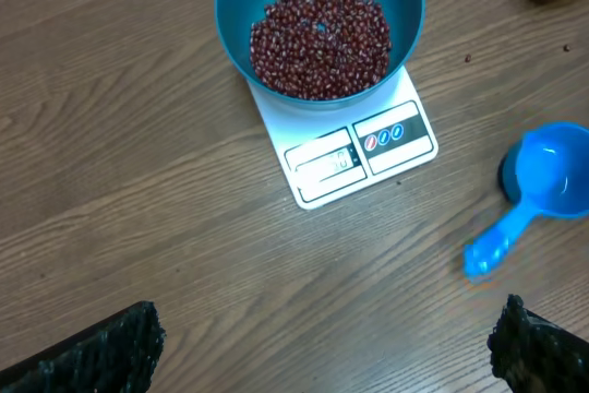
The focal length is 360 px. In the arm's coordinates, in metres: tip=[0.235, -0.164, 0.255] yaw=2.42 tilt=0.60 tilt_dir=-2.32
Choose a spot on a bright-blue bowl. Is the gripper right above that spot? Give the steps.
Bright-blue bowl: at (235, 60)
Spot straight below the gripper: (329, 269)
Gap right in the picture ~ -0.075 m
Gap up in the picture ~ 0.163 m
Picture right, in the arm's axes = (cos(yaw), sin(yaw)) = (cos(2.42), sin(2.42)) = (-0.751, 0.661)
Picture up, in the arm's axes = (-sin(yaw), cos(yaw)) = (-0.661, -0.751)
Move = gap right * picture right + gap up * picture up = -0.075 * (-0.751, 0.661) + 0.163 * (-0.661, -0.751) = (-0.051, -0.172) m
Goal = tip + move = (0.235, -0.164) + (-0.051, -0.172) = (0.184, -0.336) m
Distance to move = sqrt((-0.051)**2 + (-0.172)**2) = 0.179 m
Lined up (within 0.02 m)? 0.179 >= 0.02, so no
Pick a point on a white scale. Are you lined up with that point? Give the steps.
White scale: at (356, 153)
Spot straight below the gripper: (329, 269)
Gap right in the picture ~ 0.026 m
Gap up in the picture ~ 0.115 m
Picture right, in the arm's axes = (cos(yaw), sin(yaw)) = (cos(2.42), sin(2.42)) = (-0.751, 0.661)
Picture up, in the arm's axes = (-sin(yaw), cos(yaw)) = (-0.661, -0.751)
Move = gap right * picture right + gap up * picture up = 0.026 * (-0.751, 0.661) + 0.115 * (-0.661, -0.751) = (-0.096, -0.069) m
Goal = tip + move = (0.235, -0.164) + (-0.096, -0.069) = (0.139, -0.233) m
Distance to move = sqrt((-0.096)**2 + (-0.069)**2) = 0.118 m
Lined up (within 0.02 m)? 0.118 >= 0.02, so no
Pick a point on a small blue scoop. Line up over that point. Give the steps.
Small blue scoop: at (557, 175)
Spot straight below the gripper: (329, 269)
Gap right in the picture ~ 0.234 m
Gap up in the picture ~ 0.096 m
Picture right, in the arm's axes = (cos(yaw), sin(yaw)) = (cos(2.42), sin(2.42)) = (-0.751, 0.661)
Picture up, in the arm's axes = (-sin(yaw), cos(yaw)) = (-0.661, -0.751)
Move = gap right * picture right + gap up * picture up = 0.234 * (-0.751, 0.661) + 0.096 * (-0.661, -0.751) = (-0.239, 0.083) m
Goal = tip + move = (0.235, -0.164) + (-0.239, 0.083) = (-0.004, -0.081) m
Distance to move = sqrt((-0.239)**2 + 0.083**2) = 0.253 m
Already lined up (within 0.02 m)? 0.253 >= 0.02, so no
